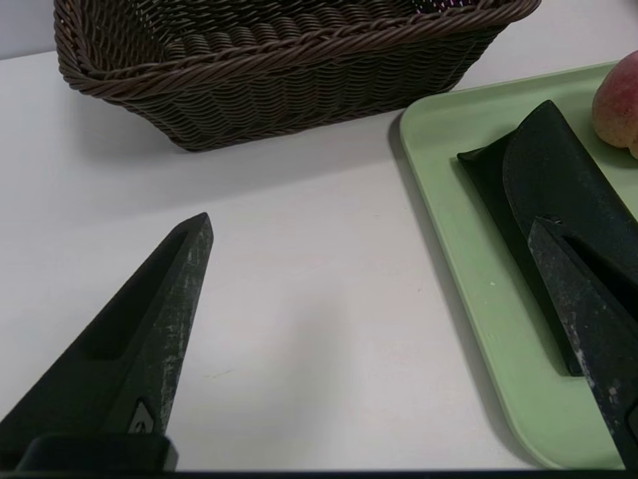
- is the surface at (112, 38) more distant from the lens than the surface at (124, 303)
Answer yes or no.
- yes
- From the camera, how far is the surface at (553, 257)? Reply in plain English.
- The camera is 105 mm from the surface at (553, 257).
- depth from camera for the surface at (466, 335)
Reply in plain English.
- Estimated at 251 mm.
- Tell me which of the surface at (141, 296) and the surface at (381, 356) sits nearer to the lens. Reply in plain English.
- The surface at (141, 296) is closest.
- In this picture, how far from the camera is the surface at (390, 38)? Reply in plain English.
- That's 243 mm.
